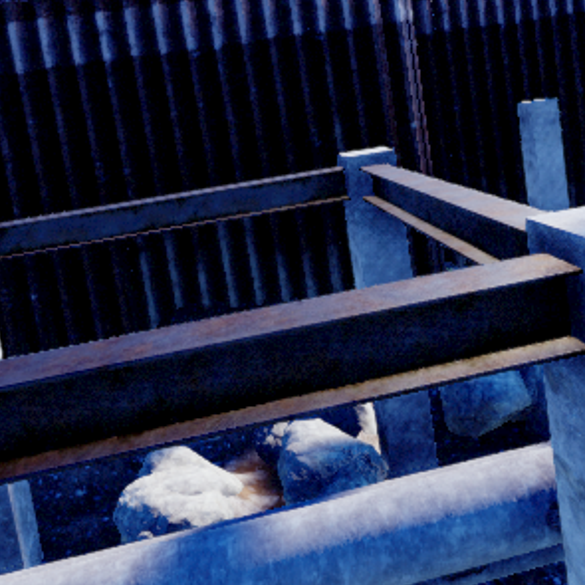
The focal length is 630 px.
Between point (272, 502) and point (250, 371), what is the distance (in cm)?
663

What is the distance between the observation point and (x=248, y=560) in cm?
520

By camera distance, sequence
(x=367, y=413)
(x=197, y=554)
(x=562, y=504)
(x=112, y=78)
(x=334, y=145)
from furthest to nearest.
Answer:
(x=334, y=145) → (x=112, y=78) → (x=367, y=413) → (x=197, y=554) → (x=562, y=504)

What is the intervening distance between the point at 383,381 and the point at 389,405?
18.1ft

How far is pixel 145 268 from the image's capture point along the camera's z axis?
12113mm

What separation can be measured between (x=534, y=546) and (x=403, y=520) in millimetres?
1070

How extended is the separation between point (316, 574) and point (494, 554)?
4.56 ft

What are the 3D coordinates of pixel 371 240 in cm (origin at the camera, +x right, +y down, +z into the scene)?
(97, -67, 765)

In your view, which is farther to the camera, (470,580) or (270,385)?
(470,580)

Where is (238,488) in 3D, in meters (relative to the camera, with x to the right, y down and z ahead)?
(-0.67, 2.43, 9.07)

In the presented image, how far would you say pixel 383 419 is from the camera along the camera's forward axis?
8329 mm

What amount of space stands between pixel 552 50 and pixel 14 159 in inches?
528

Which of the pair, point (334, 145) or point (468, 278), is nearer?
point (468, 278)

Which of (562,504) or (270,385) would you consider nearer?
(270,385)

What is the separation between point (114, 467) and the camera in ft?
33.9

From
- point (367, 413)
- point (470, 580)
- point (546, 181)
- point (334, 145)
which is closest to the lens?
point (470, 580)

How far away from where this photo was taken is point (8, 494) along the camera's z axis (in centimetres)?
796

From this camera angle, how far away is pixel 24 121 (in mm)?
11133

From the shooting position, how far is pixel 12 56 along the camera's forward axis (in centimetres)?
1077

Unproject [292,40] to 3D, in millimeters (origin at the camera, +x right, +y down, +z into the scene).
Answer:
(6, -4763, 11255)

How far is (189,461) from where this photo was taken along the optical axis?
9.01 meters

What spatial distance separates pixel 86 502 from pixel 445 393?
5.38m

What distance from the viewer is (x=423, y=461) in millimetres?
8527
